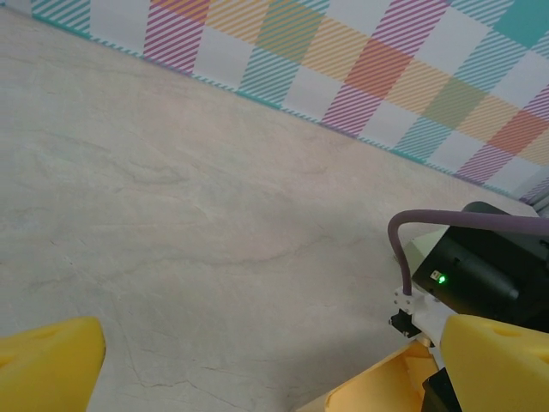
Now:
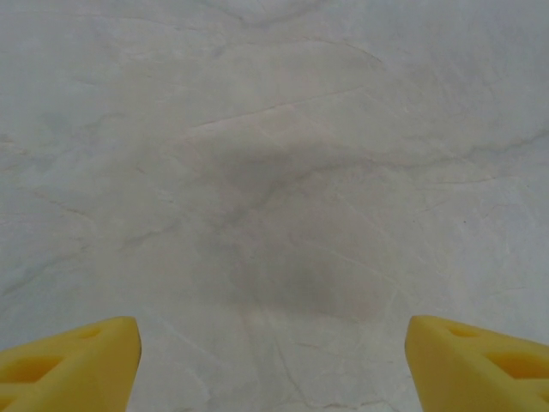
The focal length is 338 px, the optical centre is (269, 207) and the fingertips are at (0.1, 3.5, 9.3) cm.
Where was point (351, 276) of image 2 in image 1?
[177, 314]
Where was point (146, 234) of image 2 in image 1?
[48, 281]
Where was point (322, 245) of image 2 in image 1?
[163, 297]
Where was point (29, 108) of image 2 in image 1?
out of view
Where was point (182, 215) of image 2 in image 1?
[77, 272]
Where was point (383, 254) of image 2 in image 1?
[195, 304]
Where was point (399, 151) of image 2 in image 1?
[209, 256]
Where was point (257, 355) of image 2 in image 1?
[114, 356]
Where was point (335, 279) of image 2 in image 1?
[168, 315]
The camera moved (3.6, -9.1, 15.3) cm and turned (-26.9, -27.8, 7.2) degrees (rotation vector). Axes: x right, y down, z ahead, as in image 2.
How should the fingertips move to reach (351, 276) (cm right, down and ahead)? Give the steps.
In image 1: (177, 314)
Lens distortion: small
Without the rotation = (177, 314) rotated by (26.9, 27.8, -7.2) degrees = (351, 148)
Disparity in y = 148 - 276 = -128 px
Pixels from centre = 148 - 207 = -59 px
Depth = (focal length * move down - pixels from centre * move ahead) / disparity = (338 * (-9.1) - (-59) * 15.3) / (-128) = (-3075.8 - (-902.7)) / (-128) = -2173.1 / (-128) = 17.0 cm
Right of the camera = (x - centre x) * depth / focal length = (351 - 269) * 17.0 / 338 = 4.1 cm
Down from the camera = (y - centre y) * depth / focal length = (276 - 207) * 17.0 / 338 = 3.5 cm
Offset = (right, down, depth) - fingertips = (4.1, 3.5, 17.0) - (0.1, 3.5, 9.3) = (4.0, 0.0, 7.7) cm
Would the fingertips close on that exact spot? no
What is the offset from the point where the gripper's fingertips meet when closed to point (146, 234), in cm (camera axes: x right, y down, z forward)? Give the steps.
In image 1: (48, 281)
Lens distortion: small
Without the rotation = (48, 281) rotated by (26.9, 27.8, -7.2) degrees = (239, 131)
Disparity in y = 131 - 234 = -103 px
Pixels from centre = 131 - 207 = -76 px
Depth = (focal length * move down - pixels from centre * move ahead) / disparity = (338 * (-9.1) - (-76) * 15.3) / (-103) = (-3075.8 - (-1162.8)) / (-103) = -1913 / (-103) = 18.6 cm
Right of the camera = (x - centre x) * depth / focal length = (146 - 269) * 18.6 / 338 = -6.8 cm
Down from the camera = (y - centre y) * depth / focal length = (234 - 207) * 18.6 / 338 = 1.5 cm
Offset = (right, down, depth) - fingertips = (-6.8, 1.5, 18.6) - (0.1, 3.5, 9.3) = (-6.9, -2.0, 9.3) cm
Would the fingertips close on that exact spot? no
